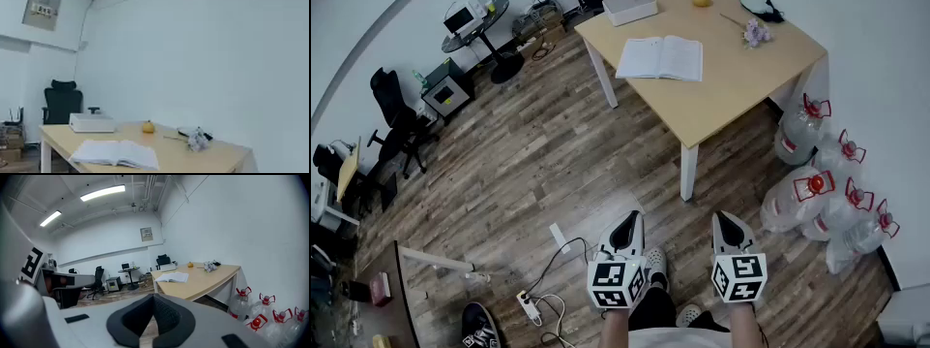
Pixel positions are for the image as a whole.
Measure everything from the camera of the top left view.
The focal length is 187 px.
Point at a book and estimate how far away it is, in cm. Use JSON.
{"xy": [119, 156], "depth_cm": 75.0}
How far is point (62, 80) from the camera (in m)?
2.54
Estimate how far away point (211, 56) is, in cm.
145.6
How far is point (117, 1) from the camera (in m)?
2.28
